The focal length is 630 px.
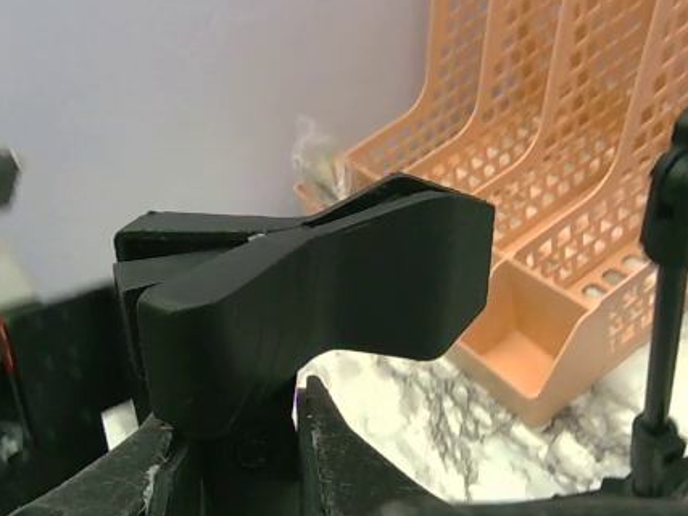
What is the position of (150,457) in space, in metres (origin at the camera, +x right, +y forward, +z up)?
(-0.029, 0.091, -0.030)

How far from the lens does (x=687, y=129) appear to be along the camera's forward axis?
0.228 metres

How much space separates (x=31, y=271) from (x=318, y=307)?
0.620 m

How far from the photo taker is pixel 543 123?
1.922ft

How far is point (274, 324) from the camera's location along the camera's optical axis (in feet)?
0.371

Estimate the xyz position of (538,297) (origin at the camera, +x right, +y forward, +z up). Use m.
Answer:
(0.149, 0.499, -0.031)

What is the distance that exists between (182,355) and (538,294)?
0.435 meters

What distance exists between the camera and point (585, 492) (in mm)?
416

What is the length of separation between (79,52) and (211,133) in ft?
0.510

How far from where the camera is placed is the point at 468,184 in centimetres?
68.8

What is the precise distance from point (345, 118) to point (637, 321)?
39.8cm

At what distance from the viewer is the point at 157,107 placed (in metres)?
0.638

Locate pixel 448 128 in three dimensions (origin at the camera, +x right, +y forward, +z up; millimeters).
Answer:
(117, 746, 146)

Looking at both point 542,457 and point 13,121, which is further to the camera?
point 13,121

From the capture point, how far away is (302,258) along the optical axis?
0.121 m

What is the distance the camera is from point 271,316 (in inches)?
4.39

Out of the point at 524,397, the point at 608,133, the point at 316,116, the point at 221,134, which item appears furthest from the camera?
the point at 316,116

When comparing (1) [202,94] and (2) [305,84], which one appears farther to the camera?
(2) [305,84]

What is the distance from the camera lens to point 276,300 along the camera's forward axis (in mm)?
113

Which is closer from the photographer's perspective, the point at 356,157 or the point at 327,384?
the point at 327,384

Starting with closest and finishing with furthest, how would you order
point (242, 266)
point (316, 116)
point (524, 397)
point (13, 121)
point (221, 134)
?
point (242, 266) < point (524, 397) < point (13, 121) < point (221, 134) < point (316, 116)

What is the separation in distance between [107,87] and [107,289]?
0.441 m

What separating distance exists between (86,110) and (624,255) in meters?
0.521
